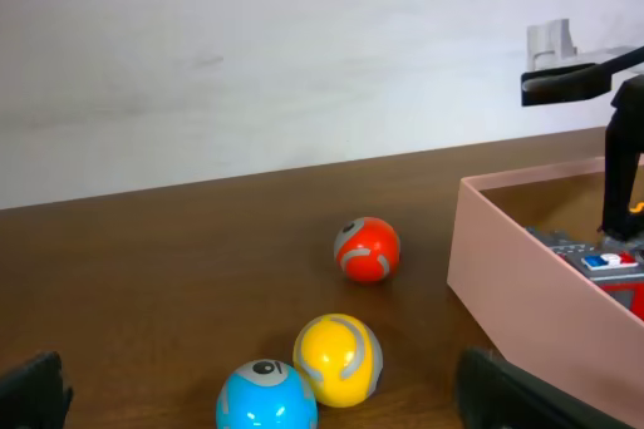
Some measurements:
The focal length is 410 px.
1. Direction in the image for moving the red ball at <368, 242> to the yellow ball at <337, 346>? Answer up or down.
Down
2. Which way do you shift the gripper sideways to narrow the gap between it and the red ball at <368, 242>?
Right
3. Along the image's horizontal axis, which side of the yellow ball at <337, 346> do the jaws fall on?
Left
